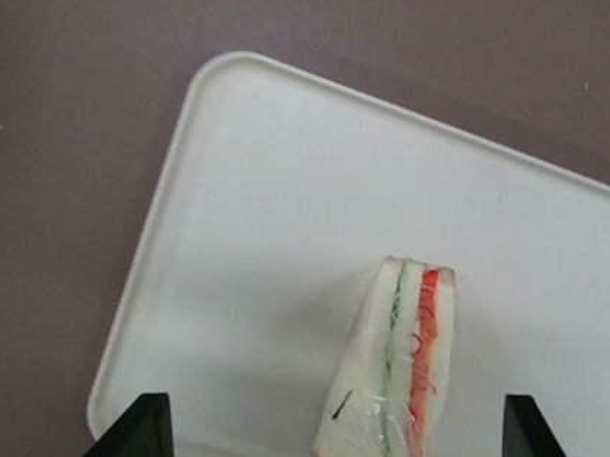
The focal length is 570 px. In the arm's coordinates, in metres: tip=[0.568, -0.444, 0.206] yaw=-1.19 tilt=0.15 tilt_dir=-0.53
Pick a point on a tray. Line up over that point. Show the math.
Tray: pixel (297, 181)
Going straight down, the gripper lands at: (326, 280)
Offset right in the image ~ -0.017 m
Offset up in the image ~ 0.064 m
Image right, in the arm's axes = (cos(yaw), sin(yaw)) = (cos(-1.19), sin(-1.19)) = (0.372, -0.928)
Image up, in the arm's axes = (-sin(yaw), cos(yaw)) = (0.928, 0.372)
Move = offset right * image right + offset up * image up = -0.017 * (0.372, -0.928) + 0.064 * (0.928, 0.372) = (0.053, 0.040) m
Target = tip + move = (0.568, -0.444) + (0.053, 0.040) = (0.621, -0.404) m
Length of the move = sqrt(0.053**2 + 0.040**2) = 0.066 m
Already lined up (within 0.02 m)? 0.066 >= 0.02, so no
